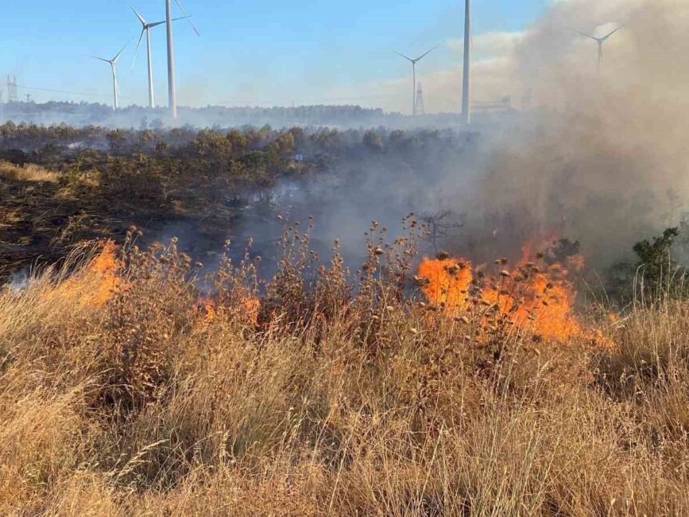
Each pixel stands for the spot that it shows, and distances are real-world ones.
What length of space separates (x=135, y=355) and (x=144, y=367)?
0.36 feet

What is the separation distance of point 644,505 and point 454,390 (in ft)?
3.86

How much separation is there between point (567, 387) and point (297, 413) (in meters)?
1.70

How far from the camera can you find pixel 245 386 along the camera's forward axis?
326 cm

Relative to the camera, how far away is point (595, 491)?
249 centimetres

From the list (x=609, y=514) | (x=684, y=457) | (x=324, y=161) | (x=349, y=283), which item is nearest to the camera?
(x=609, y=514)

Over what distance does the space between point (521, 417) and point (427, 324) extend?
1364mm

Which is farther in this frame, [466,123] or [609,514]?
[466,123]

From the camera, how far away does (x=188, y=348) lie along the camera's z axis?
3693 mm

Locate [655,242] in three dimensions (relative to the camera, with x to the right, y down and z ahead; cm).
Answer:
(518, -26, 935)

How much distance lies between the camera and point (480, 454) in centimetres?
266

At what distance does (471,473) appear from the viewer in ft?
8.53

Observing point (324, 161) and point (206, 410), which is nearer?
point (206, 410)

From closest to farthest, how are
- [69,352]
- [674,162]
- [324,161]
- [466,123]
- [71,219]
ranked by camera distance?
[69,352] < [71,219] < [674,162] < [324,161] < [466,123]

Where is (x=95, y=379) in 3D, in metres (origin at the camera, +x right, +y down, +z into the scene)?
(-1.60, 0.78, 3.42)

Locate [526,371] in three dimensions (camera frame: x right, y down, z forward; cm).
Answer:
(118, 73, 361)

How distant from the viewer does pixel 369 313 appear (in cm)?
427

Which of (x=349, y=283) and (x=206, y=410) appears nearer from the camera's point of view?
(x=206, y=410)

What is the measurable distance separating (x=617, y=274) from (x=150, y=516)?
38.1ft

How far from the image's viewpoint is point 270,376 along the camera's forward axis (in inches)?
135

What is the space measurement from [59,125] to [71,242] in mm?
31653

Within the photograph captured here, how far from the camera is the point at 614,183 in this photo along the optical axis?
19027 millimetres

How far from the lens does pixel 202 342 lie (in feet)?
12.7
